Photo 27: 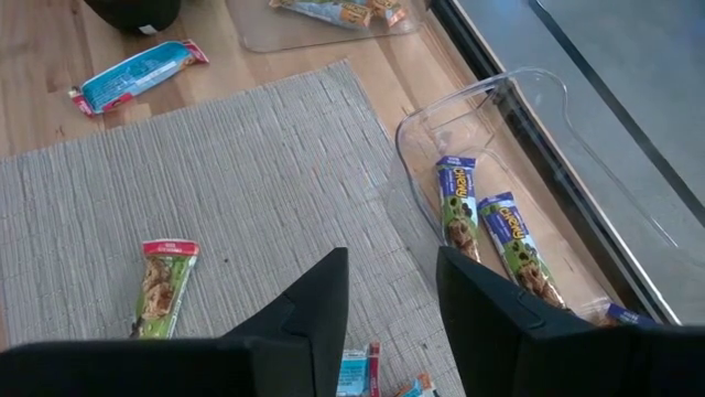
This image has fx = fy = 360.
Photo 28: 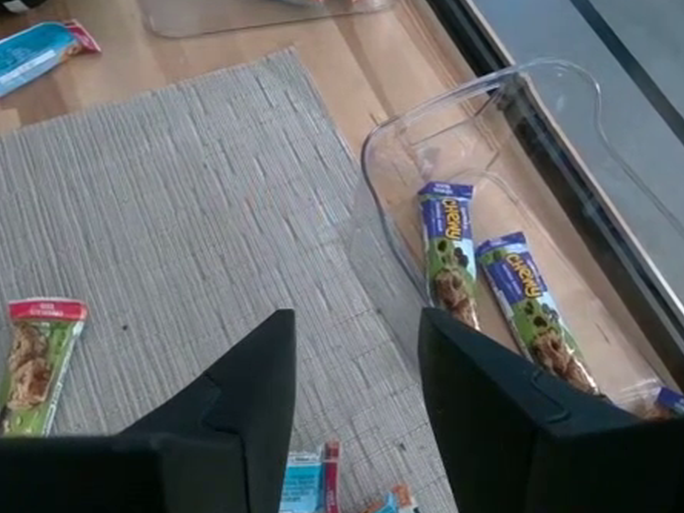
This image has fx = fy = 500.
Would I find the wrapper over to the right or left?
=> right
